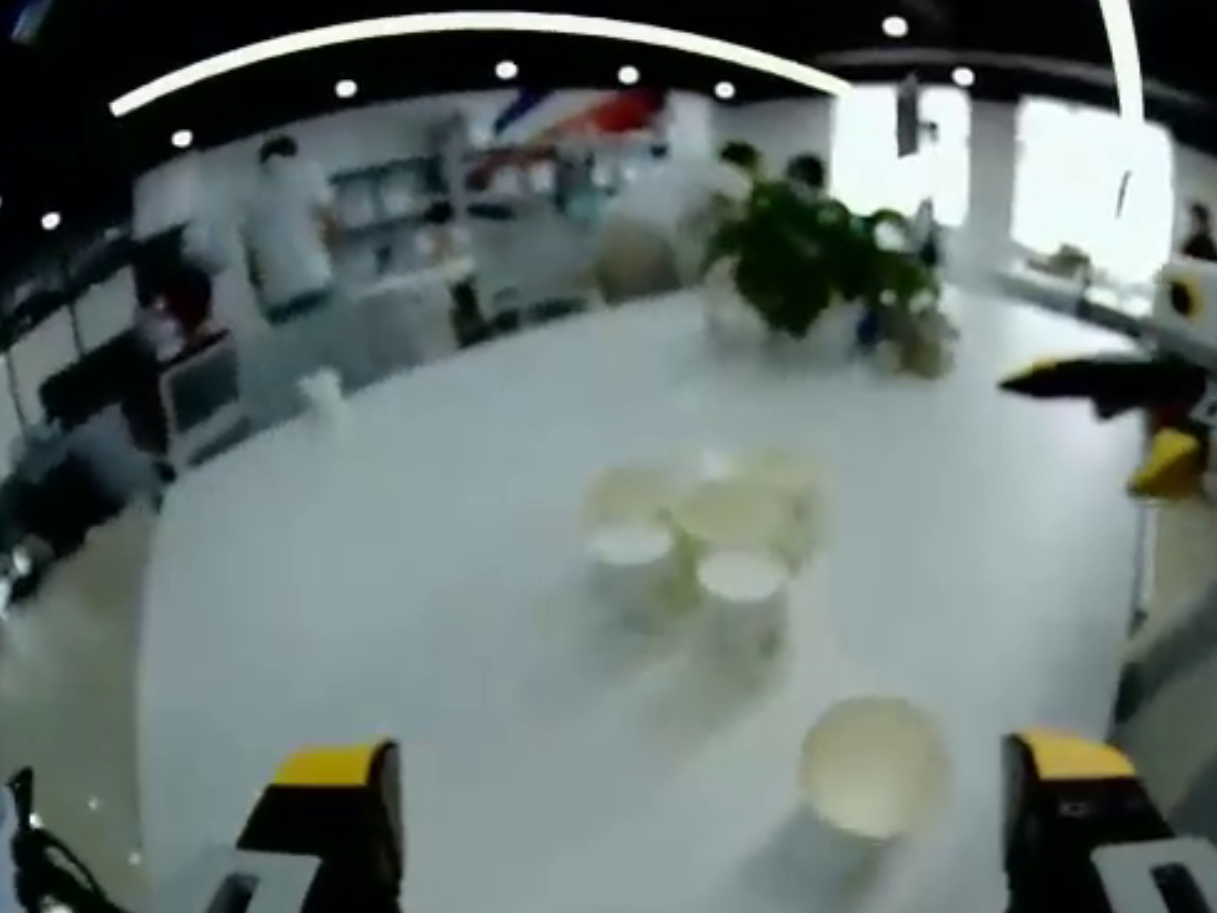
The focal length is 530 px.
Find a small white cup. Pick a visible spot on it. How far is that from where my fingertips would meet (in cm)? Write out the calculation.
Where the fingertips would meet: pixel (675, 724), depth ≈ 12.4 cm
Small white cup: pixel (629, 555), depth ≈ 32.5 cm
Forward = object depth - fingertip depth = 32.5 - 12.4 = 20.1 cm
Right of the fingertips ≈ -3.2 cm
Down from the fingertips ≈ -2.8 cm
Total distance = √(forward² + right² + down²) = √(20.1² + (-3.2)² + (-2.8)²) = 20.5 cm
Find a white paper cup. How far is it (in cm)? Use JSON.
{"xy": [874, 764], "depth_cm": 20.2}
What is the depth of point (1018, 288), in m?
2.732
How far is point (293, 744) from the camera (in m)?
0.280
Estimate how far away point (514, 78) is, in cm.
377.6
